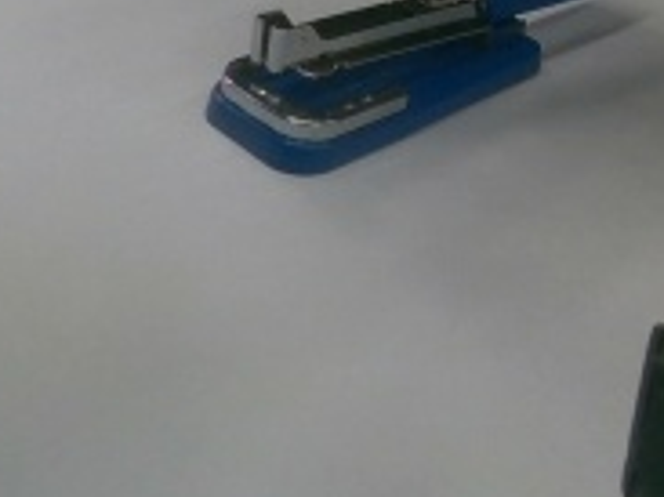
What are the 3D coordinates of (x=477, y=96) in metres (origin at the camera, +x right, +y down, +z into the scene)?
(0.051, -0.056, 0.310)

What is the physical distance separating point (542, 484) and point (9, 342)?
13.1 cm

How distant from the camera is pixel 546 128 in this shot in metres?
0.303

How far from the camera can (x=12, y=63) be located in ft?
0.986

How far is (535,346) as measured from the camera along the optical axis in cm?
21.5

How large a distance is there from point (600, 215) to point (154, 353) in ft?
0.493

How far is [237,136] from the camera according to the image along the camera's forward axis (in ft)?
0.883

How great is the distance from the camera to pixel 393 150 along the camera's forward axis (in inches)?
11.03

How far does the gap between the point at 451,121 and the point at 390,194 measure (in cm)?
5.5

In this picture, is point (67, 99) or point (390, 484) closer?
point (390, 484)

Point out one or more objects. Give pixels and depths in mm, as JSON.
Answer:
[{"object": "stapler", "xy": [440, 41], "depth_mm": 302}]

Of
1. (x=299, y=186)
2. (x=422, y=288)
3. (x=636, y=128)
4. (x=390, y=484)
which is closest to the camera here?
(x=390, y=484)

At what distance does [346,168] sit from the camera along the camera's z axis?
10.59 inches

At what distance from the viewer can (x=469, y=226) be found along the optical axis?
253 millimetres

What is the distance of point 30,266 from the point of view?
0.212 meters

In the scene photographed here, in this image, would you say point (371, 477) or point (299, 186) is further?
point (299, 186)

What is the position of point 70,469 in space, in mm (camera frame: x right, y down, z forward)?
(-57, 49, 164)

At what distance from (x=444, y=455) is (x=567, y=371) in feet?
0.149
